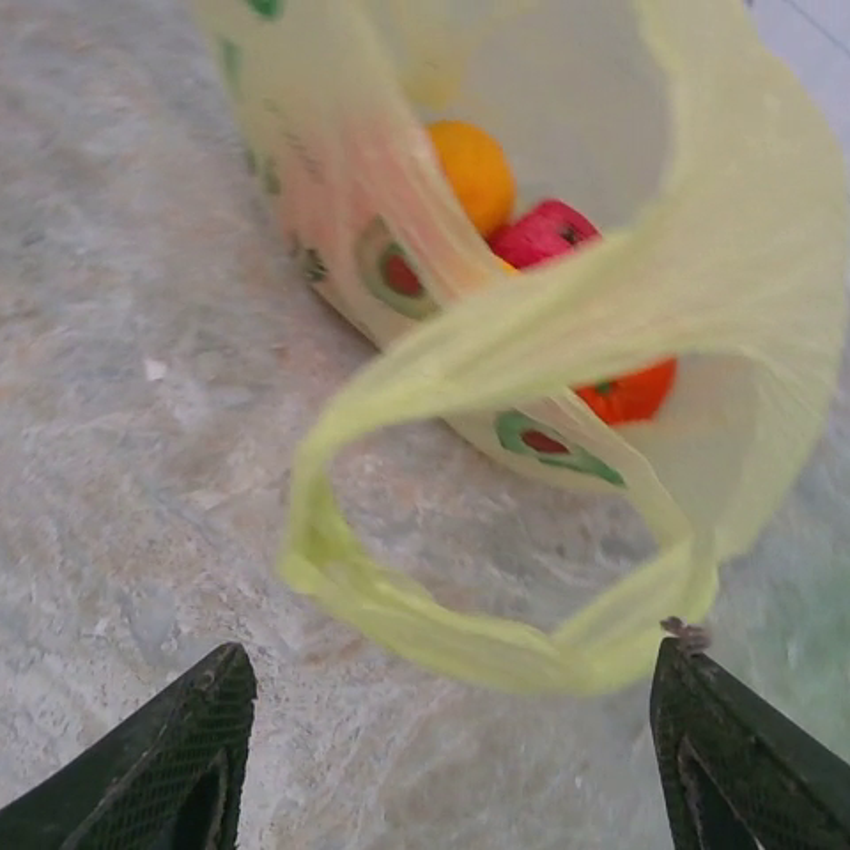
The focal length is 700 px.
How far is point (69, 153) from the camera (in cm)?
35.5
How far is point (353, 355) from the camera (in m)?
0.33
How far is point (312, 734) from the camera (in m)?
0.22
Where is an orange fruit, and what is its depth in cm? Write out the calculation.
Location: (473, 160)
Edge pixels: (453, 121), (504, 224)
Size in pixels = sqrt((504 - 453)**2 + (224 - 121)**2) = 115 px
True size ~ 6.0 cm
Distance from the camera = focal length * true size / size in pixels = 700 * 6.0 / 115 = 36.5 cm
